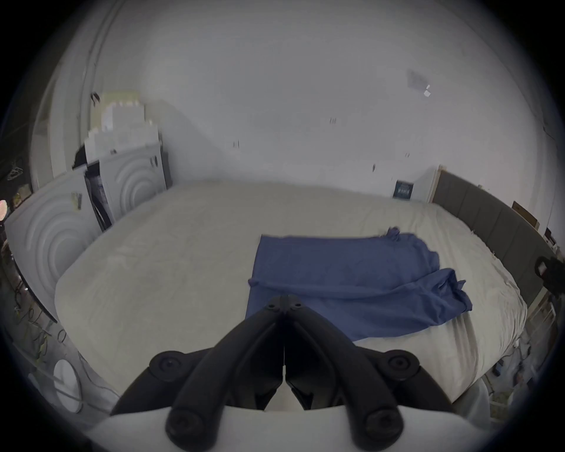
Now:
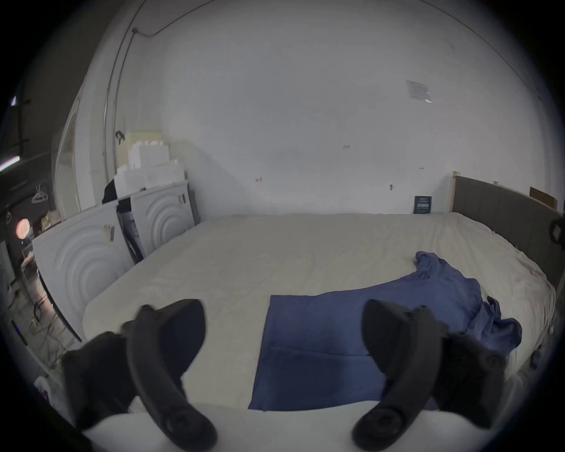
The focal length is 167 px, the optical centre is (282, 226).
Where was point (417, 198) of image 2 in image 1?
[398, 183]
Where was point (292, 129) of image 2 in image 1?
[278, 94]
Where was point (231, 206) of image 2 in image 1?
[205, 170]
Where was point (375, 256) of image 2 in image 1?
[352, 234]
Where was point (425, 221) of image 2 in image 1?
[405, 207]
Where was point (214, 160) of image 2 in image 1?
[191, 120]
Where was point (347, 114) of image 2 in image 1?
[340, 87]
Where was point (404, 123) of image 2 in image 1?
[398, 108]
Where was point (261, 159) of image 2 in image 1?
[241, 122]
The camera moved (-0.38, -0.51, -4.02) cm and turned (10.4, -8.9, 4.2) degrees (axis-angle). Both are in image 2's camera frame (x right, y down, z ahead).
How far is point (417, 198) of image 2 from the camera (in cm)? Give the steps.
Match in image 1: (398, 183)
Lens distortion: too large to triangulate
Depth ≈ 101.2 cm
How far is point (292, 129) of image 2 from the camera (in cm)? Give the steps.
Match in image 1: (278, 94)
Lens distortion: too large to triangulate
Depth ≈ 104.4 cm
